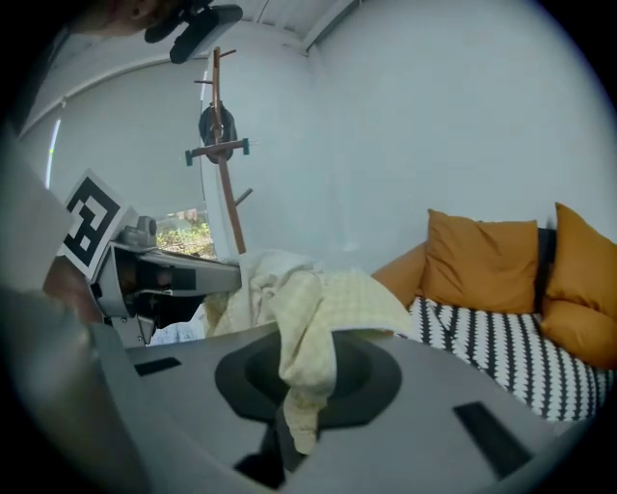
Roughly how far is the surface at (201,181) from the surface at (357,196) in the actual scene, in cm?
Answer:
120.0 cm.
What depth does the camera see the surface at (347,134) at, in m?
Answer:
0.953 m.
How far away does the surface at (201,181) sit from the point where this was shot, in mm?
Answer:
890 mm.
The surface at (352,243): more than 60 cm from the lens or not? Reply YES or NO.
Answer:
YES.
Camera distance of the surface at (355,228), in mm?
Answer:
1150 mm.
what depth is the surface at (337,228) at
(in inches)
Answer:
51.1 in.
